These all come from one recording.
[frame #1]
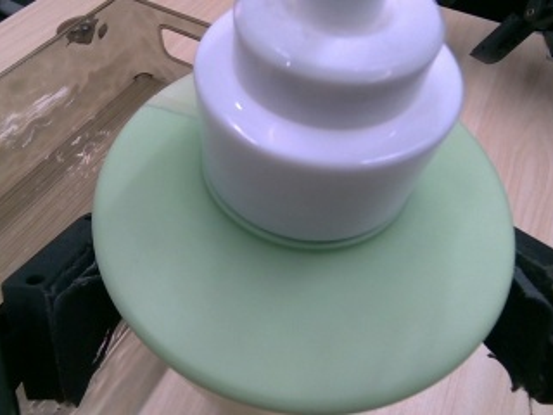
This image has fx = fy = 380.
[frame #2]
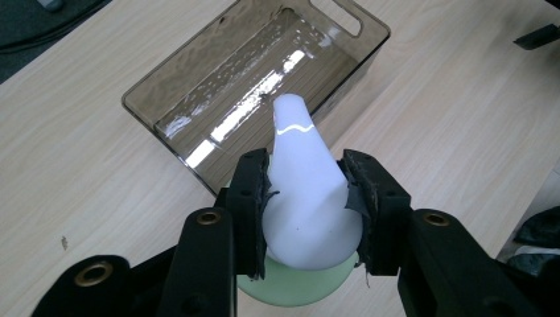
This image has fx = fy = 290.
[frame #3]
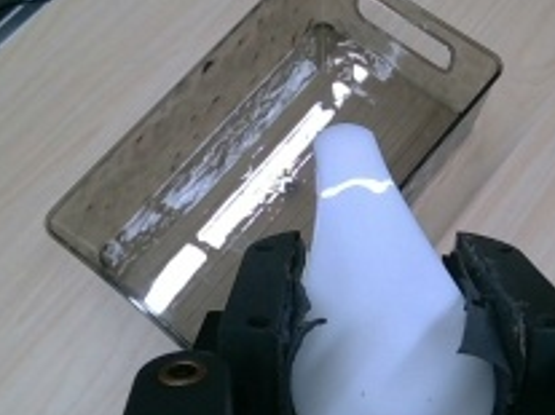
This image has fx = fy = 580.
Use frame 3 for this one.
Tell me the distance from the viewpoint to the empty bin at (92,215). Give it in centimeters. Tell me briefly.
39.0 centimetres from the camera.

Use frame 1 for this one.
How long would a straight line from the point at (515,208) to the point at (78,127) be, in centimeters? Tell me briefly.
Looks like 36.2 centimetres.

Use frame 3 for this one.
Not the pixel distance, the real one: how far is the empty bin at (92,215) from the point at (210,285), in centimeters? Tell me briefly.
~9.0 centimetres

